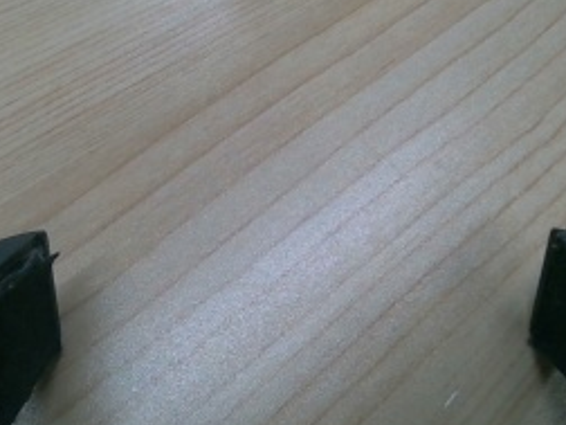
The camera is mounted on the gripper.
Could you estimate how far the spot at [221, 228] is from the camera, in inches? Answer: The spot at [221, 228] appears at a camera distance of 4.3 in.
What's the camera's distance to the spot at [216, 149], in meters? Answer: The depth of the spot at [216, 149] is 0.117 m.
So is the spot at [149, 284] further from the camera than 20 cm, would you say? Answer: No
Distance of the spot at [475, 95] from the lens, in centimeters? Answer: From the lens, the spot at [475, 95] is about 12.9 cm away.
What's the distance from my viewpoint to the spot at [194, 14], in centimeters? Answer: Relative to the camera, the spot at [194, 14] sits at a depth of 13.7 cm.
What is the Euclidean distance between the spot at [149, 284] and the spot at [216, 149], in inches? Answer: distance from the spot at [149, 284] to the spot at [216, 149] is roughly 1.4 in
